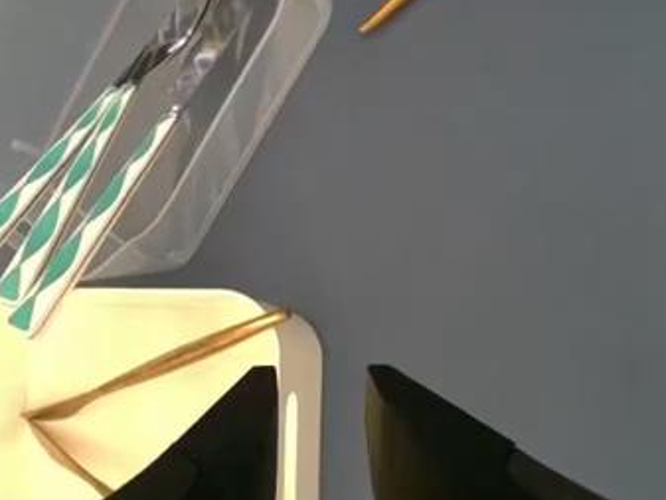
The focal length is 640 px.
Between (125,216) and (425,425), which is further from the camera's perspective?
(125,216)

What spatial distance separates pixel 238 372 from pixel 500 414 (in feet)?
0.413

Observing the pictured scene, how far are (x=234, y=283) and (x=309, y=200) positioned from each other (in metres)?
0.058

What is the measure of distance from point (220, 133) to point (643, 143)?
7.11 inches

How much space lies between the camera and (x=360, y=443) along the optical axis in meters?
0.304

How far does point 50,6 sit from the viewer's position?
0.328 meters

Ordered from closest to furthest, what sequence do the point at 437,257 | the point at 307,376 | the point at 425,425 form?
the point at 425,425, the point at 307,376, the point at 437,257

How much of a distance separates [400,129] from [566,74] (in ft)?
0.245

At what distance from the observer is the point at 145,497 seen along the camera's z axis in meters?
0.060

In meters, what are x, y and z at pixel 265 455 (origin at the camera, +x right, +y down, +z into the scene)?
(-0.008, 0.025, 0.075)

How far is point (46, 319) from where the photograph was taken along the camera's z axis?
24.7 cm

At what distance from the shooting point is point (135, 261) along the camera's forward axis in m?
0.285

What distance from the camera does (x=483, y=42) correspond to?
30.8cm

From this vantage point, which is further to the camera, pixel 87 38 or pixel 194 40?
pixel 87 38

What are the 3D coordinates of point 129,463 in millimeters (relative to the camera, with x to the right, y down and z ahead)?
(-110, 115, 330)

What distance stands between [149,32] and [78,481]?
25.2 centimetres

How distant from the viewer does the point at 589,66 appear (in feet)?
0.967

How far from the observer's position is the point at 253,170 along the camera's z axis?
0.332m

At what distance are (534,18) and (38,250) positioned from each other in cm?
24.1

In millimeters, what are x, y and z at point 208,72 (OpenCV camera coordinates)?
(-67, -94, 337)

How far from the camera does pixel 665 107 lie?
28.6 cm

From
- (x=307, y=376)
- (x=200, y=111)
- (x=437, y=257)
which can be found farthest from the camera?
(x=200, y=111)

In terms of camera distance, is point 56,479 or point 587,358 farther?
point 56,479
